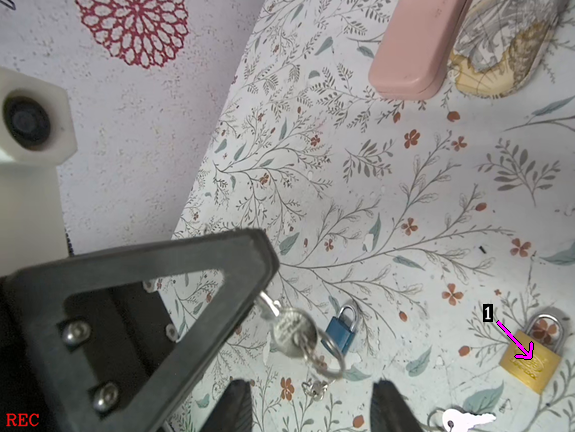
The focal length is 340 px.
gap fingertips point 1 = 0.170 m
